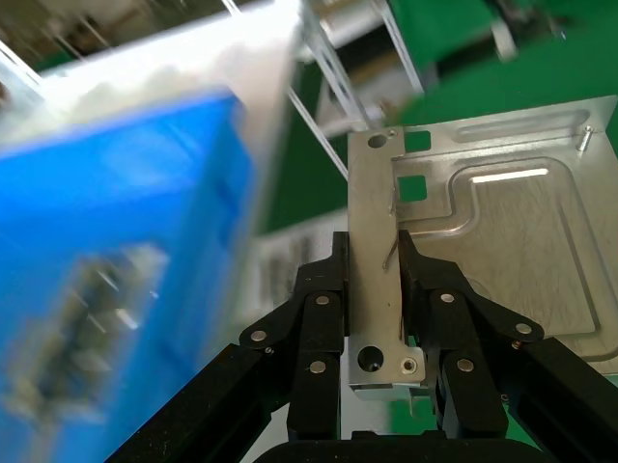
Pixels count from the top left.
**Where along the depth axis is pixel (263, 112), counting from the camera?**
16.9 inches

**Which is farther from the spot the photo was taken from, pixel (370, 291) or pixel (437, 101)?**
pixel (437, 101)

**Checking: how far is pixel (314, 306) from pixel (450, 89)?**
27.9 inches

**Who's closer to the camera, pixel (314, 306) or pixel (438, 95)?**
pixel (314, 306)

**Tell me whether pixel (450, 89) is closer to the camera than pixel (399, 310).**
no

